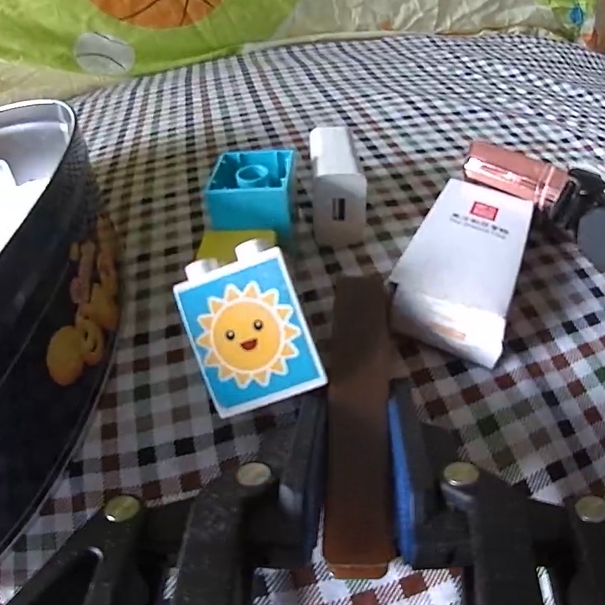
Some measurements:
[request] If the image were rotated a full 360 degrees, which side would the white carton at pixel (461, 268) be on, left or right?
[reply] right
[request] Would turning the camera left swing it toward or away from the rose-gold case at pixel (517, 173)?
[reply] away from
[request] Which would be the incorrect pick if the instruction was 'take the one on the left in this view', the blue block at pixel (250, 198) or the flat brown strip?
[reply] the flat brown strip
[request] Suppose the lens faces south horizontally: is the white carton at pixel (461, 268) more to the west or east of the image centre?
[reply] west
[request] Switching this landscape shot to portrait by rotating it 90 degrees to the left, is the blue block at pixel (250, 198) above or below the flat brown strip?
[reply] below
